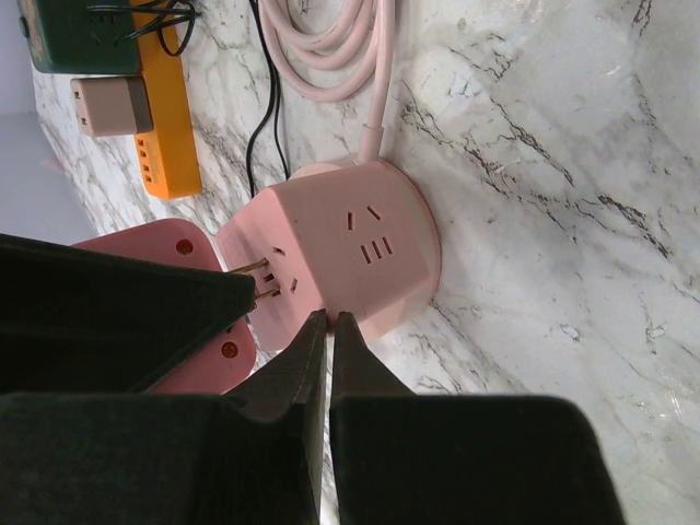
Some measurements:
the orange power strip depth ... 13.7 inches.
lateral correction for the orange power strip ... Left.
